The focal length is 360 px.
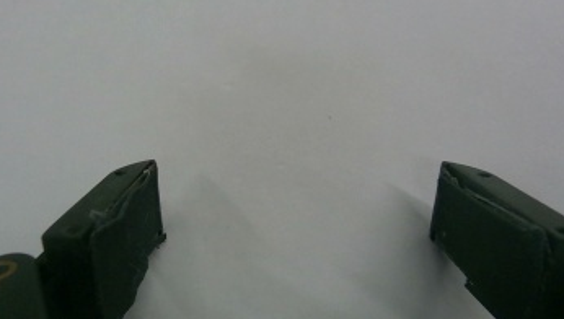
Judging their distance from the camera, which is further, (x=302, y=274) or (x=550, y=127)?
(x=550, y=127)

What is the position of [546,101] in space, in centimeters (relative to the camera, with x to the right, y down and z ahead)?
(9.7, -2.1, 13.4)

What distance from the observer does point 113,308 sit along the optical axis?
0.204 feet

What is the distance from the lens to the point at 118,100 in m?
0.123

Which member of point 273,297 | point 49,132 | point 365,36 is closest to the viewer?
point 273,297

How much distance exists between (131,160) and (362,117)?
7.9cm

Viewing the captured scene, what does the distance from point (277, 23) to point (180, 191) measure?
0.268ft

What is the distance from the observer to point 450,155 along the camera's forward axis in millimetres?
119

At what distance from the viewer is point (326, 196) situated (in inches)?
4.32

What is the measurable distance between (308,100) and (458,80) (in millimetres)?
58

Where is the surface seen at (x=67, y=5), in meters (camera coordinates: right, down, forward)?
(-0.091, -0.065, 0.145)

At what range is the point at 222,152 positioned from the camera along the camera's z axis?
0.377ft

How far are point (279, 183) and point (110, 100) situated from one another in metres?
0.068

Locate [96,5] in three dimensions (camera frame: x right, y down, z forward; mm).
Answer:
(-78, -65, 146)

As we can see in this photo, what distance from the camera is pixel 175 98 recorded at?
12.5 cm

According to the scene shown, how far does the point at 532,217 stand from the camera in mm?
65

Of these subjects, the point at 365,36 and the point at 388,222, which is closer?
the point at 388,222

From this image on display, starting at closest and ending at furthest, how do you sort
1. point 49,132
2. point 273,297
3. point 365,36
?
point 273,297, point 49,132, point 365,36

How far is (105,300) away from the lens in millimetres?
59

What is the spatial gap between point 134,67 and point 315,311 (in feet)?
0.345

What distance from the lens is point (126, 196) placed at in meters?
0.068

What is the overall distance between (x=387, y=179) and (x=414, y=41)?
6.5 cm
